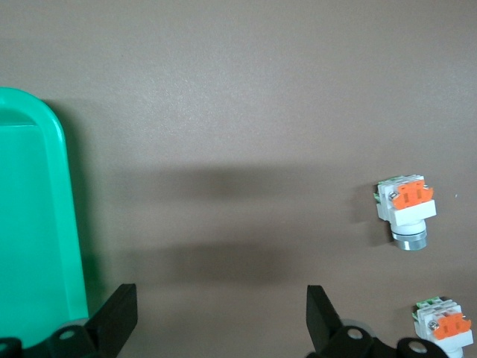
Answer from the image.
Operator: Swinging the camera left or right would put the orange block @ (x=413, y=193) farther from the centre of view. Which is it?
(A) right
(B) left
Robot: (B) left
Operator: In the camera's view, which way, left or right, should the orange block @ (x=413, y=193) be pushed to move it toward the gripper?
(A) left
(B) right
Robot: (A) left
